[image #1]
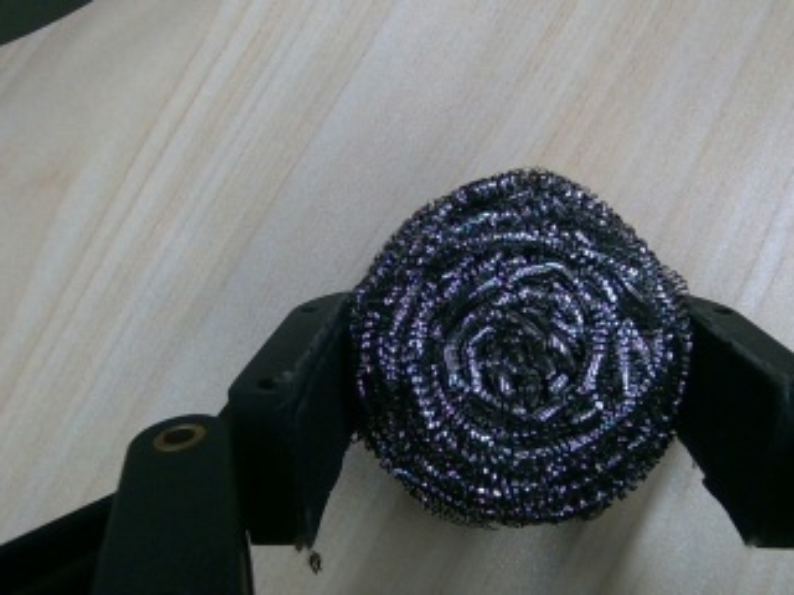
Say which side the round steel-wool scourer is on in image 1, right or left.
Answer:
Right.
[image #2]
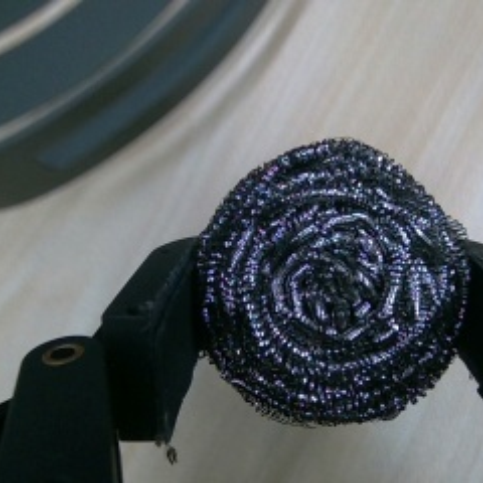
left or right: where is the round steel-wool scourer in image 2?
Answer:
Right.
